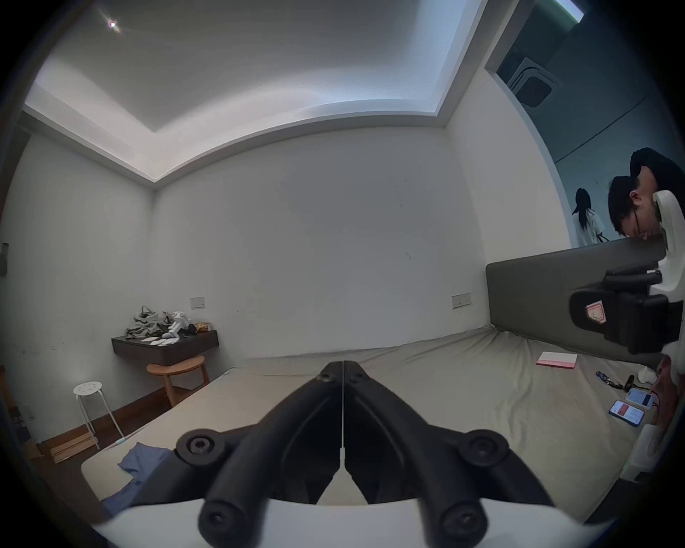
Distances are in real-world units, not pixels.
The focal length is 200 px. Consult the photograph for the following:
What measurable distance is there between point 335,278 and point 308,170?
3.029 feet

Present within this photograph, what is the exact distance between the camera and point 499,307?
1201mm

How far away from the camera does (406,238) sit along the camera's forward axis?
144.2 centimetres

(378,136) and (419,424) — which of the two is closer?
(419,424)

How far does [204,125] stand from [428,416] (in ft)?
8.962

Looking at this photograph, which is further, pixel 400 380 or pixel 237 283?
pixel 237 283

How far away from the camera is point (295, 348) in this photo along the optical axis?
1.440m

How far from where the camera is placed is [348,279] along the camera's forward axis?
144.9 cm

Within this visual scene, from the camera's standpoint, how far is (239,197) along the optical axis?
5.039 feet

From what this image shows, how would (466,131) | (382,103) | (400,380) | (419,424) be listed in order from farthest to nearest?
(382,103), (466,131), (400,380), (419,424)

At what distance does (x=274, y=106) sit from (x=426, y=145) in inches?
57.24

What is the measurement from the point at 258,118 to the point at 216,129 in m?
0.470

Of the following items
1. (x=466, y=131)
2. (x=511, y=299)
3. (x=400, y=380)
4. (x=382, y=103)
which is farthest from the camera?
(x=382, y=103)

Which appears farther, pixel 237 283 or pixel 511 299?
pixel 237 283

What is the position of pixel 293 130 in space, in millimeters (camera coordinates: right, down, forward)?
(-430, -1263, 1452)

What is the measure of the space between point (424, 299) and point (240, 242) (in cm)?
150.9

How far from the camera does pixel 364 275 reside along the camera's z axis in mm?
1445

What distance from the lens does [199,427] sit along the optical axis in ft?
1.709

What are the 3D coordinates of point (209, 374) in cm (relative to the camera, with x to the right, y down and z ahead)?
(-123.0, 92.4, 147.2)

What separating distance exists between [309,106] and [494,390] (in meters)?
2.392

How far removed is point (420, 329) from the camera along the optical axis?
139.7cm

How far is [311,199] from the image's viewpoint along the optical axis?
4.913 feet

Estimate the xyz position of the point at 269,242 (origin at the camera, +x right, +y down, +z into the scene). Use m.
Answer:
(-0.567, -0.252, 1.496)
